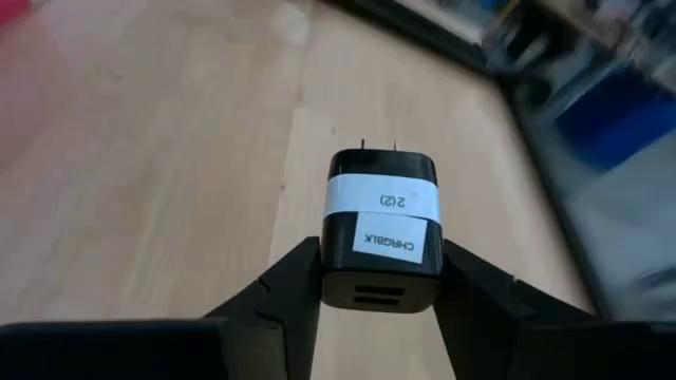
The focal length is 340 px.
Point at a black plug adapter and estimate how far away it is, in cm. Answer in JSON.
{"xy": [381, 232], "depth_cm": 8.2}
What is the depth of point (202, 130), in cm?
22.6
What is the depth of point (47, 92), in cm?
19.6
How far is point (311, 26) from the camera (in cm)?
35.2
